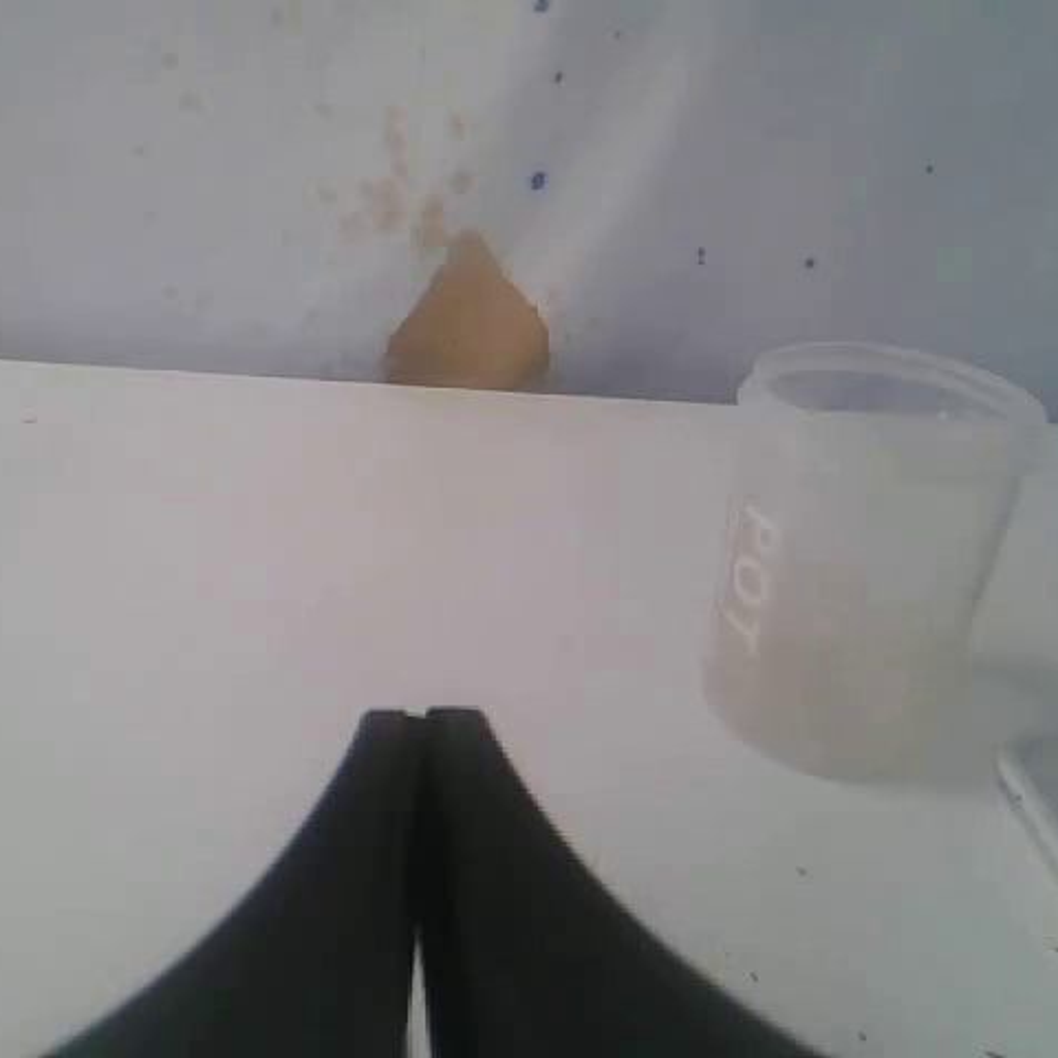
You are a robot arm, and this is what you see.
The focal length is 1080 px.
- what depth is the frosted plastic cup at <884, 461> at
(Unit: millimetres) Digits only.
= 334
